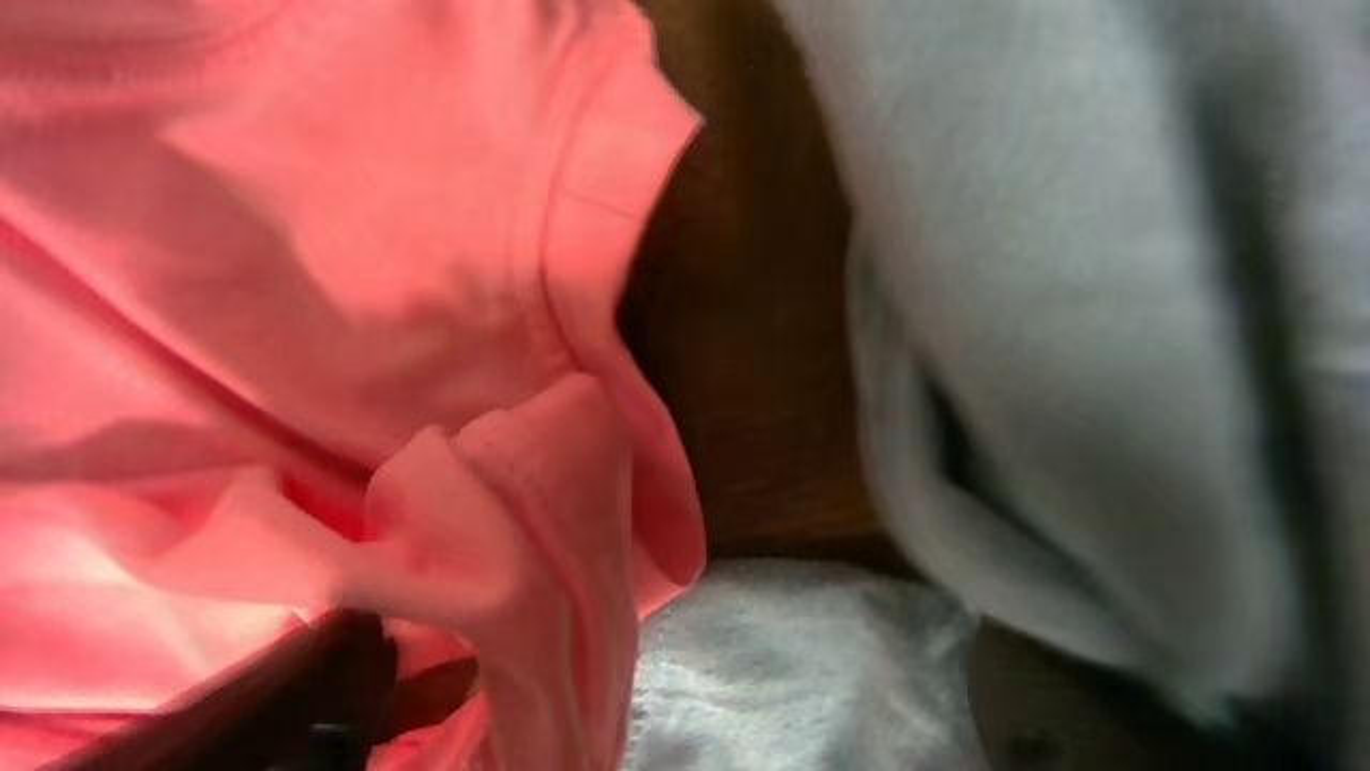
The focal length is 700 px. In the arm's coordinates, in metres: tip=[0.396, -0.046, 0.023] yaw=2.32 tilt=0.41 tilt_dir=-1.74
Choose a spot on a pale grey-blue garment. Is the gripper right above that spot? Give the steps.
Pale grey-blue garment: pixel (801, 675)
Going straight down, the gripper lands at: (722, 563)
Offset right in the image ≈ 0.013 m
Offset up in the image ≈ -0.019 m
Image right, in the arm's axes = (cos(yaw), sin(yaw)) = (cos(2.32), sin(2.32)) = (-0.681, 0.732)
Image up, in the arm's axes = (-sin(yaw), cos(yaw)) = (-0.732, -0.681)
Move = offset right × image right + offset up × image up = 0.013 × (-0.681, 0.732) + (-0.019) × (-0.732, -0.681) = (0.005, 0.022) m
Goal = tip + move = (0.396, -0.046) + (0.005, 0.022) = (0.401, -0.024) m
Distance to move = √(0.005² + 0.022²) = 0.023 m
Lined up (within 0.02 m)? 0.023 ≥ 0.02, so no
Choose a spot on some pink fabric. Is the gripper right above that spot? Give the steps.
Pink fabric: pixel (335, 416)
Going straight down, the gripper lands at: (722, 563)
Offset right in the image ≈ -0.070 m
Offset up in the image ≈ 0.025 m
Image right, in the arm's axes = (cos(yaw), sin(yaw)) = (cos(2.32), sin(2.32)) = (-0.681, 0.732)
Image up, in the arm's axes = (-sin(yaw), cos(yaw)) = (-0.732, -0.681)
Move = offset right × image right + offset up × image up = -0.070 × (-0.681, 0.732) + 0.025 × (-0.732, -0.681) = (0.029, -0.068) m
Goal = tip + move = (0.396, -0.046) + (0.029, -0.068) = (0.425, -0.114) m
Distance to move = √(0.029² + (-0.068)²) = 0.074 m
Lined up (within 0.02 m)? 0.074 ≥ 0.02, so no
